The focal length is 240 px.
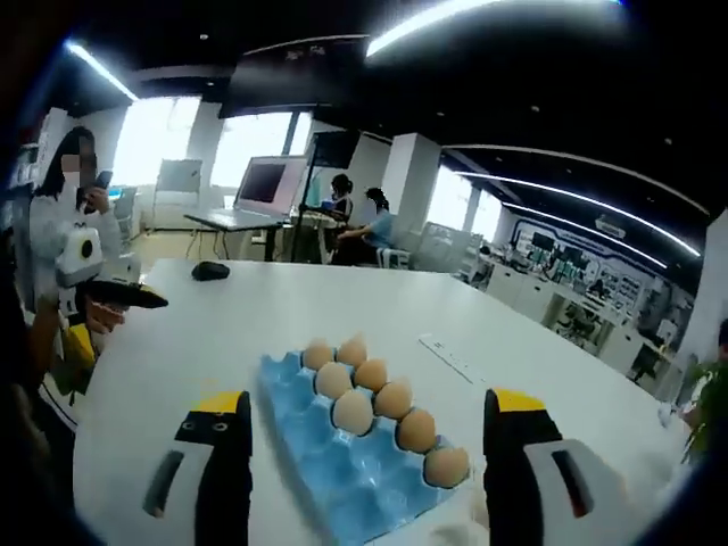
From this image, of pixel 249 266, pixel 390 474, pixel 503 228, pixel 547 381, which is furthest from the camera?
pixel 503 228

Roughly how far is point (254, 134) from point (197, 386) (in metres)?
4.700

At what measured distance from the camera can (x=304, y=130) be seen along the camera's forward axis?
12.636 feet

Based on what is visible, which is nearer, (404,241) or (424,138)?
(404,241)

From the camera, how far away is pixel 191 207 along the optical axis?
3375mm

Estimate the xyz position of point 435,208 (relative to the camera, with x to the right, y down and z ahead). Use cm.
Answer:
(159.2, -171.6, 531.7)

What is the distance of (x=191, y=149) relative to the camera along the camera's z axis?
116.42 inches

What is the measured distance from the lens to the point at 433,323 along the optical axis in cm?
55.7

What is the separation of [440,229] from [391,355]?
1.854 metres

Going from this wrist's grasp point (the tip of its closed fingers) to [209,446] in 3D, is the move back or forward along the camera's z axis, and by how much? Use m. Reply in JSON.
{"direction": "back", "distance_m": 0.070}

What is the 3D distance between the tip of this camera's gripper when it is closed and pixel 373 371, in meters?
0.144

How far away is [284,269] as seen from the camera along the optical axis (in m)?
0.663

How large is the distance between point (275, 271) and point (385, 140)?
5.134m

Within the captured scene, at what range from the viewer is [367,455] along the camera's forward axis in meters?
0.169

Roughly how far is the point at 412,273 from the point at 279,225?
545mm

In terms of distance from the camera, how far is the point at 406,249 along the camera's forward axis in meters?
2.267

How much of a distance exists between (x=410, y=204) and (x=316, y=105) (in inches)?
154.53

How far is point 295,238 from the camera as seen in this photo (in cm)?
197.0

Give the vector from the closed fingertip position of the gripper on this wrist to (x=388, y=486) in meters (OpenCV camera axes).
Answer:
(0.006, 0.111, 0.014)

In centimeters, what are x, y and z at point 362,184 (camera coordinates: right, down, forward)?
(-10.8, -206.5, 483.5)

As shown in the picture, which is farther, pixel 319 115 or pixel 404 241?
pixel 319 115

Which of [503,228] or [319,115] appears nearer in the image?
[319,115]

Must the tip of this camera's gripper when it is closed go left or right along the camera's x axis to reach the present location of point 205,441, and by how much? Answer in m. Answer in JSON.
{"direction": "left", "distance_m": 0.072}

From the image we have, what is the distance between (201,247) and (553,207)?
749.3 centimetres

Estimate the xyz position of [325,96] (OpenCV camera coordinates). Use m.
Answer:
(-0.134, -0.599, 0.597)

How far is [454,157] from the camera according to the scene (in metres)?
4.749

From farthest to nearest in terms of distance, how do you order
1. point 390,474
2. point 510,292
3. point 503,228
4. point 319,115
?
point 503,228 → point 319,115 → point 510,292 → point 390,474
